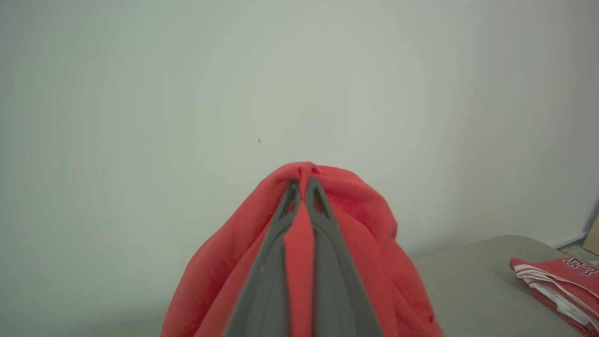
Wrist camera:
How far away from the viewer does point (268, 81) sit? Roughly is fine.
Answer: Roughly 40cm from the viewpoint.
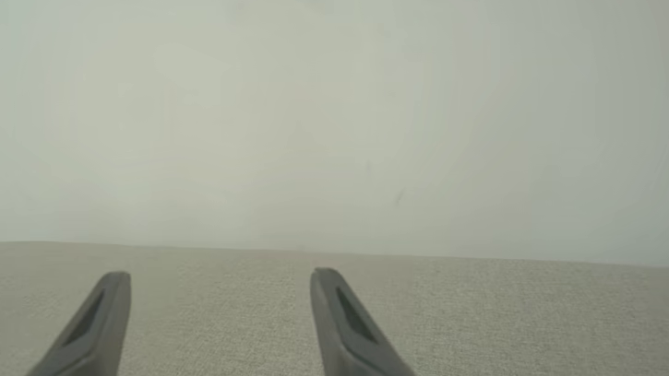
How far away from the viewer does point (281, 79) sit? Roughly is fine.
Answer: Roughly 52cm from the viewpoint.
